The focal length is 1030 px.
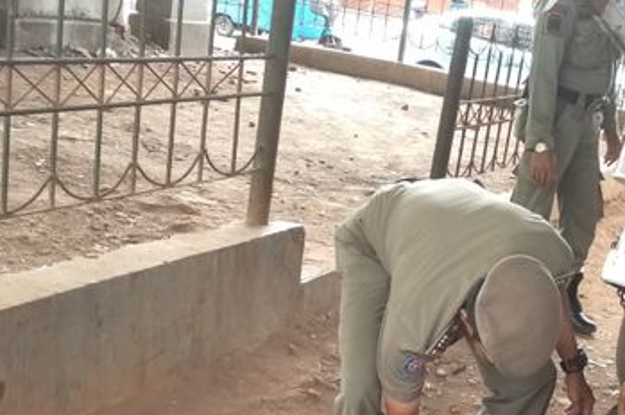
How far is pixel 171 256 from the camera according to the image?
13.2 ft

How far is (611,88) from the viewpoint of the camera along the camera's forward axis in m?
4.90

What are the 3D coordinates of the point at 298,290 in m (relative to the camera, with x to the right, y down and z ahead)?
(-0.06, 0.38, 4.75)

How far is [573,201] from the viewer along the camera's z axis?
498 centimetres

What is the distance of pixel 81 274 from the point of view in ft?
12.2

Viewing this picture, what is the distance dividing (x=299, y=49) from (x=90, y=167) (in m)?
6.46

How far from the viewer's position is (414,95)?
10851 mm

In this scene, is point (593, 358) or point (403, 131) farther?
point (403, 131)

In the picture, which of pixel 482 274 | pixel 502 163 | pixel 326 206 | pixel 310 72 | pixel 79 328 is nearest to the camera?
pixel 482 274

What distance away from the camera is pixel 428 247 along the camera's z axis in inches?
113

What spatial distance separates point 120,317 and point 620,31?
2.01 m

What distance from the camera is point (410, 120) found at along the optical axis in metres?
9.39

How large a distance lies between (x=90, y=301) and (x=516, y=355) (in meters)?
1.62

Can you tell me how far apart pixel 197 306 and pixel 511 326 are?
6.02ft

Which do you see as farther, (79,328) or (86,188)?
(86,188)

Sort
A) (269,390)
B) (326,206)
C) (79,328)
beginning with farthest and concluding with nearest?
(326,206)
(269,390)
(79,328)

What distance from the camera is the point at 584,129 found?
189 inches

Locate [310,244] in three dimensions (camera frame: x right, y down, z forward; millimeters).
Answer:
(-6, 194, 5442)

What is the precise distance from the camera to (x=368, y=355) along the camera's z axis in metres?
3.11

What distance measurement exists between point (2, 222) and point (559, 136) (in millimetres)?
2495

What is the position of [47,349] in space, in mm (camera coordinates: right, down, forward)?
(-873, 477, 3528)

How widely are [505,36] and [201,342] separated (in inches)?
426

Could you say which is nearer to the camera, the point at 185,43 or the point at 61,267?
the point at 61,267
